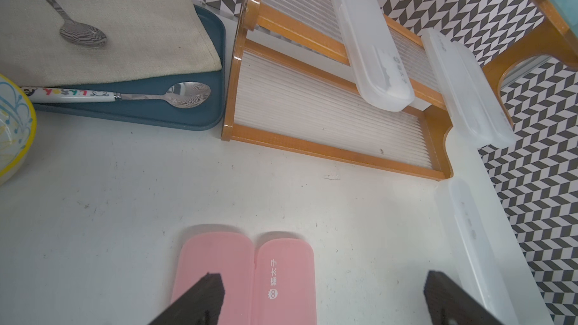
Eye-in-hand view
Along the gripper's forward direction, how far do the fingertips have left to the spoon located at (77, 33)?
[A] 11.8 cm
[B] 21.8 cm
B
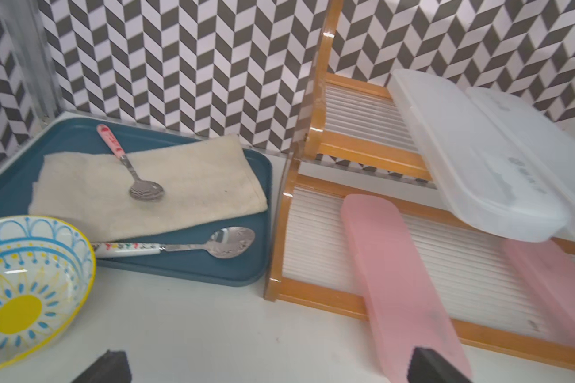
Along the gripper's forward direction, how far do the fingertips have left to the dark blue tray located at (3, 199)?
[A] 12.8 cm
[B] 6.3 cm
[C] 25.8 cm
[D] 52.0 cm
C
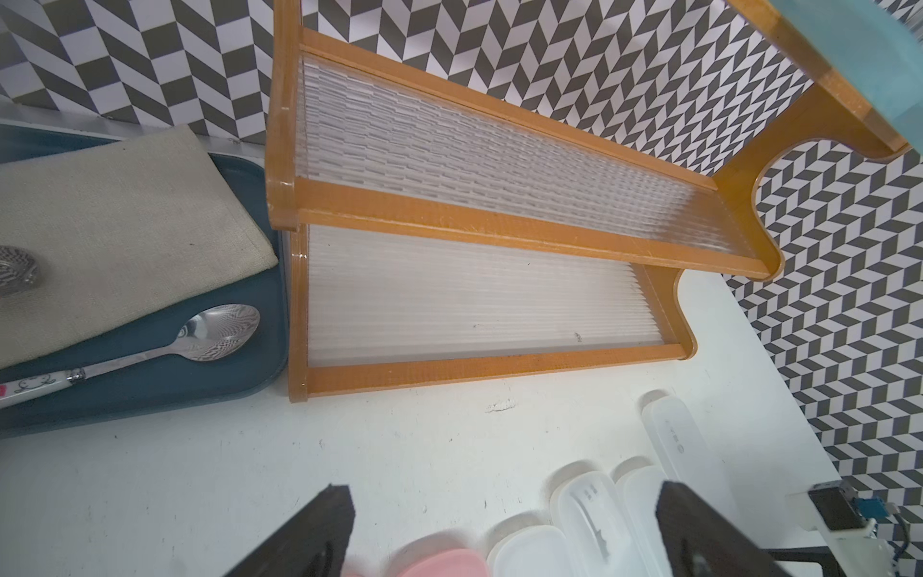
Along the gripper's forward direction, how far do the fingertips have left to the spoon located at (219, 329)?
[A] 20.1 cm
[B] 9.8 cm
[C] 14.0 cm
C
